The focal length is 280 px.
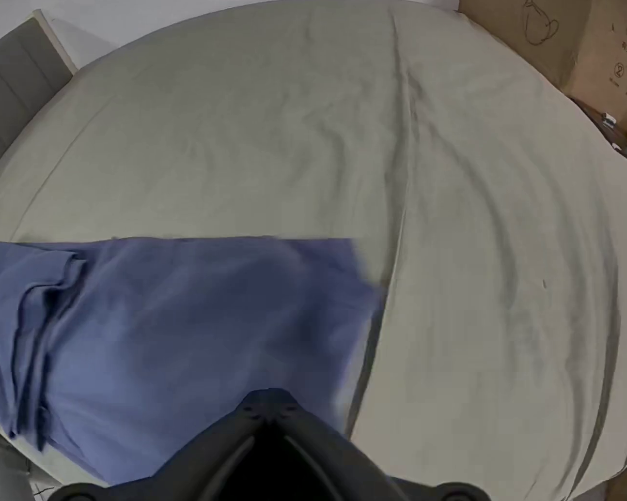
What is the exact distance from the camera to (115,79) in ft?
1.44

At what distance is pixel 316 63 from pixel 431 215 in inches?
11.12

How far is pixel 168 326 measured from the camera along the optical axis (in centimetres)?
14.5

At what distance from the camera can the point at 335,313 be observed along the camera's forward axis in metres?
0.16

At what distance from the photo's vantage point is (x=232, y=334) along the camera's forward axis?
14.5 centimetres

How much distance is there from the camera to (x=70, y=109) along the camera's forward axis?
409 mm

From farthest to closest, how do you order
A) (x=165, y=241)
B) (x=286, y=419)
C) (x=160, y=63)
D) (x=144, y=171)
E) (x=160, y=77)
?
(x=160, y=63) > (x=160, y=77) > (x=144, y=171) > (x=165, y=241) > (x=286, y=419)

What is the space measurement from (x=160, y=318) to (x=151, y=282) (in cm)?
2.8

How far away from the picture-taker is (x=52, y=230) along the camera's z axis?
0.711 feet

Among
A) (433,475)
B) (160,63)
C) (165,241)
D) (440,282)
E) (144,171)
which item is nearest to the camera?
(433,475)

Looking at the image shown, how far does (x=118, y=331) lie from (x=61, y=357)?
2.49 inches

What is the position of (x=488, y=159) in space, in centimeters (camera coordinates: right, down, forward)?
(17.1, -9.0, 22.8)

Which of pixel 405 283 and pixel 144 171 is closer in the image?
pixel 405 283

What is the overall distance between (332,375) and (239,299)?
6.9 centimetres

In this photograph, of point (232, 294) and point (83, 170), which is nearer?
point (232, 294)

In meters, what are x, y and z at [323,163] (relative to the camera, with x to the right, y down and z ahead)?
(0.010, -0.073, 0.226)

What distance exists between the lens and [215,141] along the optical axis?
0.25m

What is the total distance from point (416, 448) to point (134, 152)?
0.38 m

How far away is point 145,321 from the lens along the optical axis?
14.5 centimetres

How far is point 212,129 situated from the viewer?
265mm

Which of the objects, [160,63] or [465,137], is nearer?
[465,137]

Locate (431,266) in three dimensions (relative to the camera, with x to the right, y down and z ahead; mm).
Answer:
(79, 9, 176)

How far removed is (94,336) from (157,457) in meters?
0.10
